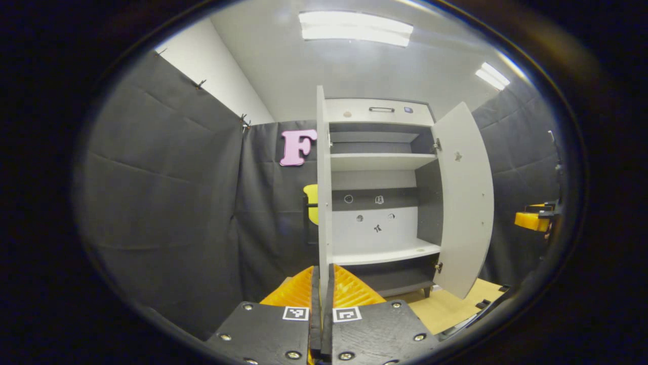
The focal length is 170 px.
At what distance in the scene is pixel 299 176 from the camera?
1.08m

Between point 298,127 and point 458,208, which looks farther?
point 298,127

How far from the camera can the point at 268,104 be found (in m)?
2.19

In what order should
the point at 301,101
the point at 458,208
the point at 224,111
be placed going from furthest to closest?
1. the point at 301,101
2. the point at 224,111
3. the point at 458,208

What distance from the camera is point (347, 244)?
0.77 m

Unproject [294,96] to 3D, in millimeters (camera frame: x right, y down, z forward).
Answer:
(-388, -1459, 2006)

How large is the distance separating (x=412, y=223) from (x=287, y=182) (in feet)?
2.73

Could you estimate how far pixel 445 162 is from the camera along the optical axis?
50.5 centimetres

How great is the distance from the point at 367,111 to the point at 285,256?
3.588 ft

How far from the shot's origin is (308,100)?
2081mm

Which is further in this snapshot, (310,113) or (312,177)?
(310,113)

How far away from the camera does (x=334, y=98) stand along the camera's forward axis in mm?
616

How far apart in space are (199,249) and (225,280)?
0.30 m

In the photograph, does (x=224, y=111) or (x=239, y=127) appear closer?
(x=224, y=111)

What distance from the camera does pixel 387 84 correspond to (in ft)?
4.83

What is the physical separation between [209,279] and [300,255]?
0.65 m

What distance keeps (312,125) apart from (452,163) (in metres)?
0.98

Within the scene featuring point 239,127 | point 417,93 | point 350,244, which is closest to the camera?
point 350,244

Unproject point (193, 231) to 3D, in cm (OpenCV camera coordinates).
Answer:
(-69.6, 28.6, 63.9)

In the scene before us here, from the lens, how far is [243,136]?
113.5 cm

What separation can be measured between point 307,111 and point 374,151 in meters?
2.00

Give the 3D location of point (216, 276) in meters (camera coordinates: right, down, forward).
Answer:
(-0.640, 0.625, 0.681)

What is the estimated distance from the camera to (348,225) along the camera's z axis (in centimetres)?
78.5
